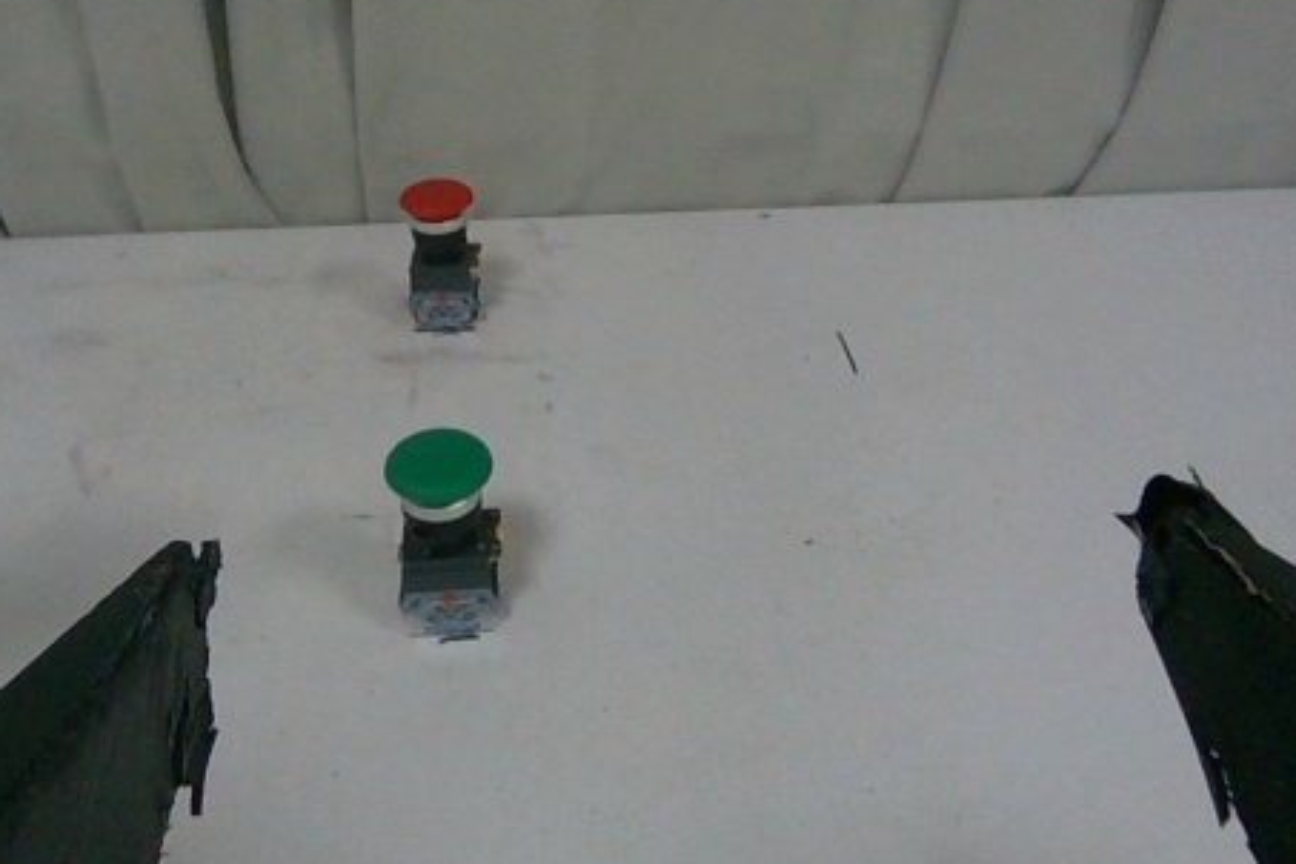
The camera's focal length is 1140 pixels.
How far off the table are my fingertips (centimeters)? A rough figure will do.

Approximately 27 centimeters.

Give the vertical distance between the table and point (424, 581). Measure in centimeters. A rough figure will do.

Approximately 4 centimeters.

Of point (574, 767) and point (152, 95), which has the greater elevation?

Point (152, 95).

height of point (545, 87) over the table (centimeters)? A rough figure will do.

Approximately 10 centimeters.

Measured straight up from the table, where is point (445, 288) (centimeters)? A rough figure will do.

Approximately 3 centimeters.

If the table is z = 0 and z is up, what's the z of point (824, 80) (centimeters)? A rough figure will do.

Approximately 9 centimeters.

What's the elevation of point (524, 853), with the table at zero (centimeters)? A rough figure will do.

Approximately 0 centimeters.

